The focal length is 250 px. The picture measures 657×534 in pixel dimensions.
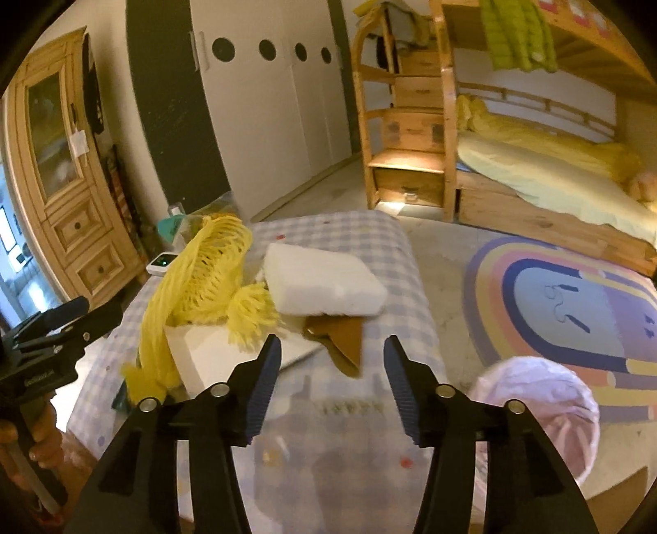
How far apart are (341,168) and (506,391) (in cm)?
224.5

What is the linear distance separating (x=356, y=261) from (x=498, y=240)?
1.105 metres

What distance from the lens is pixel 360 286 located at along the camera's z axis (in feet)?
0.700

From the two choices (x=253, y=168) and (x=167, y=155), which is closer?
(x=167, y=155)

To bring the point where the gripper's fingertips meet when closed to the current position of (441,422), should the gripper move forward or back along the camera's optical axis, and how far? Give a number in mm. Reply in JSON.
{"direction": "back", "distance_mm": 69}

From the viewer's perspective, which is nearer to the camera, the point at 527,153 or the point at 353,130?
the point at 527,153

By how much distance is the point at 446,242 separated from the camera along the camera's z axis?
3.497ft

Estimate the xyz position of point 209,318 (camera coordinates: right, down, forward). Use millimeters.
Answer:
(-108, 34, 202)

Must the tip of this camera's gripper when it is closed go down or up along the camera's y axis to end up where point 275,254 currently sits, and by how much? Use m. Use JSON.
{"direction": "up", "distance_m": 0.058}

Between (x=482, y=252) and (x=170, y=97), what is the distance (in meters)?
1.574

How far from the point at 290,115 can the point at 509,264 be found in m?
1.597

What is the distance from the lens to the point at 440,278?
2.921ft

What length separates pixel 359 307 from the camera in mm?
220

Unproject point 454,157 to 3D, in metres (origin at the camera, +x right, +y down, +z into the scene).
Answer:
(0.570, -0.566, 0.979)

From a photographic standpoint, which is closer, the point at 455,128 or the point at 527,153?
the point at 455,128

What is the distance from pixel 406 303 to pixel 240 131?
1366 mm

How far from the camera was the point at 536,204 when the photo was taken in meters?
0.857

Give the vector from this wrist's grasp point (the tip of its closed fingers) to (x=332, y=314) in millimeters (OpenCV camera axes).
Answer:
(0, -8, 82)

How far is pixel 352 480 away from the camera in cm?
13.3

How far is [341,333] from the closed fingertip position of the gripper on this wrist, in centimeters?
8.3

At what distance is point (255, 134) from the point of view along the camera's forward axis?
49.98 inches

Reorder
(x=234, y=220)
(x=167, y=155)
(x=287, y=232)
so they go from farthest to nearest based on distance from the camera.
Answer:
(x=167, y=155), (x=287, y=232), (x=234, y=220)

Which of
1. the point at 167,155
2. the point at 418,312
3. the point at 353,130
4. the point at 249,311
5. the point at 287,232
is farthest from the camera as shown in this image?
the point at 353,130

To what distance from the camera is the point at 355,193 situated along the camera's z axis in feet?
5.444

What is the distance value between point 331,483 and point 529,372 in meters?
0.380

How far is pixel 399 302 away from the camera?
0.267 meters

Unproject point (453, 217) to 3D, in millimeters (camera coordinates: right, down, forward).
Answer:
(623, -321, 1171)
